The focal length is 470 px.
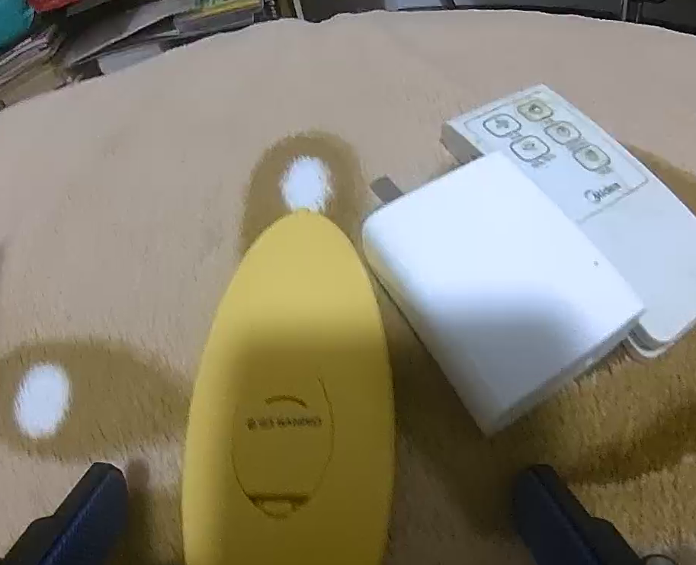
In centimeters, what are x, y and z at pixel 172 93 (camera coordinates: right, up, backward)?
(-9.7, 11.0, -23.9)

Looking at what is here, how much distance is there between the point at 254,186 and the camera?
0.174 metres

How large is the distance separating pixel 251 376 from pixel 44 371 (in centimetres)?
7.9

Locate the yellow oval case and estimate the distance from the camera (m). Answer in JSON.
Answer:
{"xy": [287, 446], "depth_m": 0.110}

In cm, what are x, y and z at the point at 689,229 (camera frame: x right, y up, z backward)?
(11.0, 2.0, -12.2)

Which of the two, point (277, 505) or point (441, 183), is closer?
point (277, 505)

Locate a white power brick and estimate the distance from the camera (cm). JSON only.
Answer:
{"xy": [497, 286], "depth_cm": 10.9}

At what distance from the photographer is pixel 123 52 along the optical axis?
817mm

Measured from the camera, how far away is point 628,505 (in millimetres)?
95

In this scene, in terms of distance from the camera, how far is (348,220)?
0.514 feet

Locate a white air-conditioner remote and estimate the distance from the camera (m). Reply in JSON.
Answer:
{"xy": [627, 208], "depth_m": 0.129}

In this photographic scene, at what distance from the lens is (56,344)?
142mm

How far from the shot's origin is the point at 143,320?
0.143m

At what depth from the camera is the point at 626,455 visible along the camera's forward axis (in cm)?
10.3

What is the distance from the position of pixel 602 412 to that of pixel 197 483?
11.0cm

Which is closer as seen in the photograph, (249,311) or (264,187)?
(249,311)

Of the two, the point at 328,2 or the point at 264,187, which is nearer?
the point at 264,187

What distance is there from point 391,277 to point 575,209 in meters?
0.063

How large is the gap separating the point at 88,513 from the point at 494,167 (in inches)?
5.33

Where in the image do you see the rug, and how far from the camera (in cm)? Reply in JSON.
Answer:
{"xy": [139, 193], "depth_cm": 18.4}

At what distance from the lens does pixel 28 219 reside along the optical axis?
0.624ft
